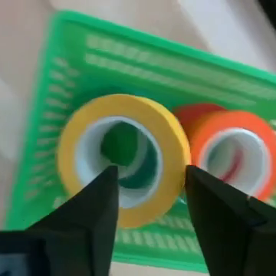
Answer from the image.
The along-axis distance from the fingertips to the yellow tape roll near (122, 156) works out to 1.7 in.
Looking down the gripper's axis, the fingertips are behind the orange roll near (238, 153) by 1.6 in.
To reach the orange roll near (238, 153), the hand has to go right.
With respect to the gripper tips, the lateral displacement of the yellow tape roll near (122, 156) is 0.7 in to the left.
